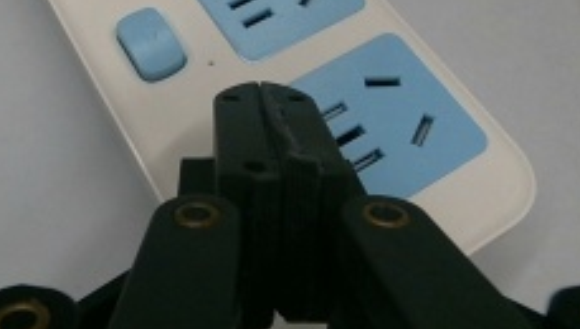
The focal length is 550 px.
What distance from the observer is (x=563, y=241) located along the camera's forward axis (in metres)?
0.14

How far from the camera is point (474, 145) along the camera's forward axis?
0.12 meters

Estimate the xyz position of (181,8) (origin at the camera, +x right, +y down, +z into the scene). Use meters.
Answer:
(-0.026, -0.037, 0.127)

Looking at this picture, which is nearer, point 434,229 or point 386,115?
point 434,229

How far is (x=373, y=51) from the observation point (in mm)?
126

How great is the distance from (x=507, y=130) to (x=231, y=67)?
79 millimetres

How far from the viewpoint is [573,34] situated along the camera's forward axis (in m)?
0.17

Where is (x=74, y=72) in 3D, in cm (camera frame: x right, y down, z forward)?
(-6.2, -2.6, 15.0)

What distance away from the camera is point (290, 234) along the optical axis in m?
0.08

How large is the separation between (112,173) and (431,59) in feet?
0.27

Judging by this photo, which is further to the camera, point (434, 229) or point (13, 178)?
point (13, 178)

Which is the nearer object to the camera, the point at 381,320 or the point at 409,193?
the point at 381,320

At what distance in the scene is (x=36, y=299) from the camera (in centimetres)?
6.0

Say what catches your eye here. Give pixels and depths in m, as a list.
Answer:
- power strip (279, 24): 0.127 m

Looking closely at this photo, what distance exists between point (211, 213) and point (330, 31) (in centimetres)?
6.9

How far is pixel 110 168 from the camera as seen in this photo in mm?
141

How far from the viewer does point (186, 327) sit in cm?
5.5
